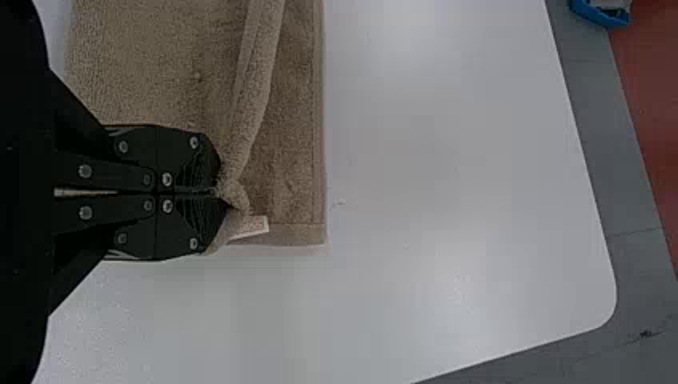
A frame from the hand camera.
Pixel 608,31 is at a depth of 1.77 meters.
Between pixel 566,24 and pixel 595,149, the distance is 0.63 meters.
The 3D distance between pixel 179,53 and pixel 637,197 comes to 2.00 meters.
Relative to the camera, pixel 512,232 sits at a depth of 0.31 meters.
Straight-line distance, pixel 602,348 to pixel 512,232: 1.47 meters.
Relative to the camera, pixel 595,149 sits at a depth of 1.56 meters.
